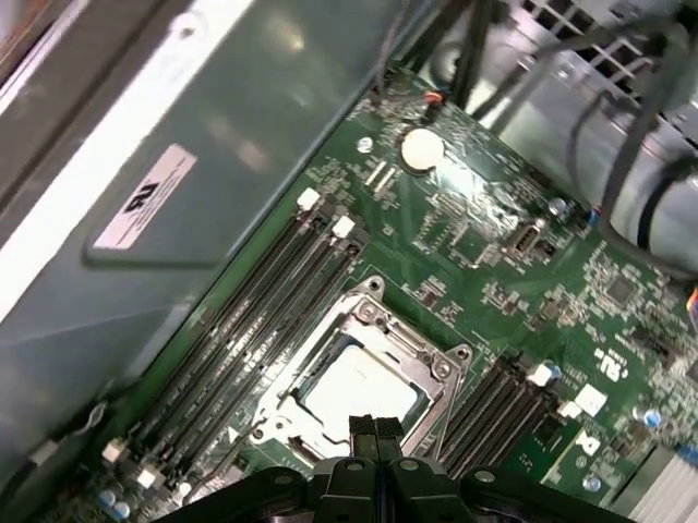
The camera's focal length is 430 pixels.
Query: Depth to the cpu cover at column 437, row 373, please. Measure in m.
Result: ~0.208 m.
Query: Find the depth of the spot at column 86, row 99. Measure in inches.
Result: ~2.6 in.
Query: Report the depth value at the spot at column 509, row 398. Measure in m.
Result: ~0.211 m.
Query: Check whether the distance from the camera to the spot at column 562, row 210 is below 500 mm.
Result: Yes.
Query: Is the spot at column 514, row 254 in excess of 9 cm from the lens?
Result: Yes.
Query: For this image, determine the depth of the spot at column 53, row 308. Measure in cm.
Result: ~10.2 cm.
